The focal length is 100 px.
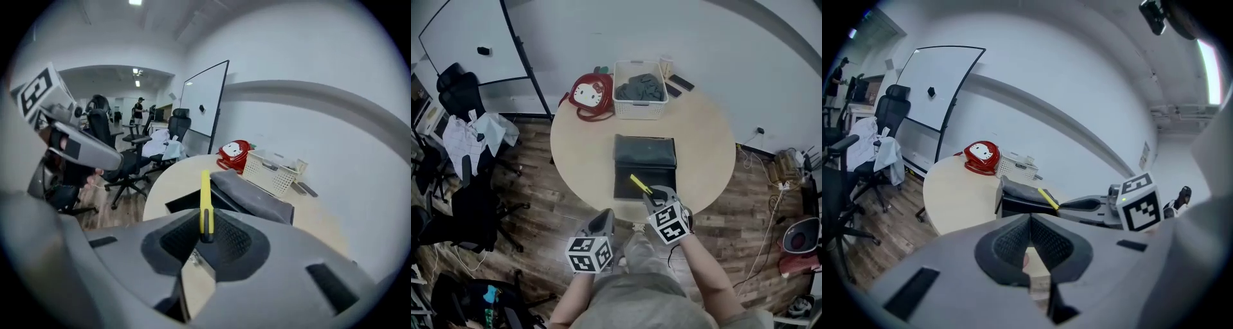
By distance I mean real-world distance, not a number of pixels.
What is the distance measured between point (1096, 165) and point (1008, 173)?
1314 mm

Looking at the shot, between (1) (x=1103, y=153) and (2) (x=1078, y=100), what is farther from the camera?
(1) (x=1103, y=153)

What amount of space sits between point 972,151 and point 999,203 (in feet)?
1.287

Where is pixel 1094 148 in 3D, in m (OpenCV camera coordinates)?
(0.906, -0.224, 1.180)

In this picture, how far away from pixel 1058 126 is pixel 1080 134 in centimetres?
31.8

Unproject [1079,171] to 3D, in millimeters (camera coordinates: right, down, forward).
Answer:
(698, 103, 1221)

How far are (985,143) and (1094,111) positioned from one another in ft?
3.998

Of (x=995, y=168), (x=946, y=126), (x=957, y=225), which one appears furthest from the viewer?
(x=946, y=126)

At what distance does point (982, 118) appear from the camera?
3.018 feet

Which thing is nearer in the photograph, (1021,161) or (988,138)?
(1021,161)

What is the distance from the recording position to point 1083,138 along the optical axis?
44.20 inches

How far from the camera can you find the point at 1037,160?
110.4 cm

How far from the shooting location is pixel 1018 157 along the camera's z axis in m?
0.873

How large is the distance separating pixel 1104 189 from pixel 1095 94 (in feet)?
4.829

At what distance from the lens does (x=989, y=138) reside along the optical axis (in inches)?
38.51

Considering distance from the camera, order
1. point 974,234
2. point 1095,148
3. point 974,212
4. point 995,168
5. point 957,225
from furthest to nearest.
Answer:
point 1095,148 → point 995,168 → point 974,212 → point 957,225 → point 974,234

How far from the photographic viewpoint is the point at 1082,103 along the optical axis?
0.894 meters

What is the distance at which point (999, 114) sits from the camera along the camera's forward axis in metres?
0.938

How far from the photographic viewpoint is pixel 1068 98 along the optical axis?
86.1 centimetres

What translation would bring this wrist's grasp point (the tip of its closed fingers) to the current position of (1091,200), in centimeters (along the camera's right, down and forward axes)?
(13.4, 2.9, 7.8)

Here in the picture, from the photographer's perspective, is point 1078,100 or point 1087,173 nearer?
point 1078,100

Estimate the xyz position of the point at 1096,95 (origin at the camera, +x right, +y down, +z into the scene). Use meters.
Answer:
(0.834, -0.836, 0.893)

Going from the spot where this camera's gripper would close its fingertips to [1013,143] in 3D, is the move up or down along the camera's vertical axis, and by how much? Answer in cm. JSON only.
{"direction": "up", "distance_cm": 27.7}

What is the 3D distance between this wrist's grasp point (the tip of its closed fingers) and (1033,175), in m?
0.506

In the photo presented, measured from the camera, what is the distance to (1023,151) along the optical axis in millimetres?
1059

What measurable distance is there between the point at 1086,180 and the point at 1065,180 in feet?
1.239

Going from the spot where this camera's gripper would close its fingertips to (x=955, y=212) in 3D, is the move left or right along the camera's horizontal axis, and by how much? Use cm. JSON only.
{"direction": "left", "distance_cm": 21.1}
